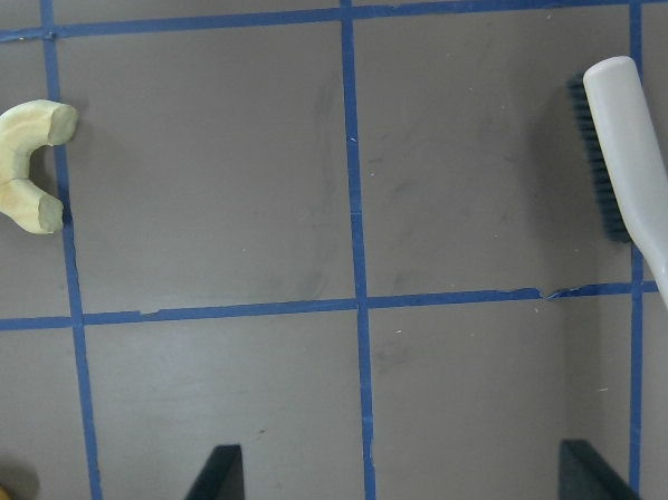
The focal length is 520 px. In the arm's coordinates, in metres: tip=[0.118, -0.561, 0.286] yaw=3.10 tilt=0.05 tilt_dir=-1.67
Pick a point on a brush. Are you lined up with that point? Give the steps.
Brush: pixel (633, 196)
Where the gripper would land: (374, 318)
Error right in the picture ≈ 0.195 m
Error up in the picture ≈ 0.097 m
Picture right, in the arm's axes = (cos(yaw), sin(yaw)) = (cos(3.10), sin(3.10)) = (-0.999, 0.042)
Picture up, in the arm's axes = (-sin(yaw), cos(yaw)) = (-0.042, -0.999)
Move = error right × picture right + error up × picture up = 0.195 × (-0.999, 0.042) + 0.097 × (-0.042, -0.999) = (-0.199, -0.089) m
Goal = tip + move = (0.118, -0.561) + (-0.199, -0.089) = (-0.081, -0.650) m
Length of the move = √((-0.199)² + (-0.089)²) = 0.218 m
Lined up (within 0.02 m)? 0.218 ≥ 0.02, so no
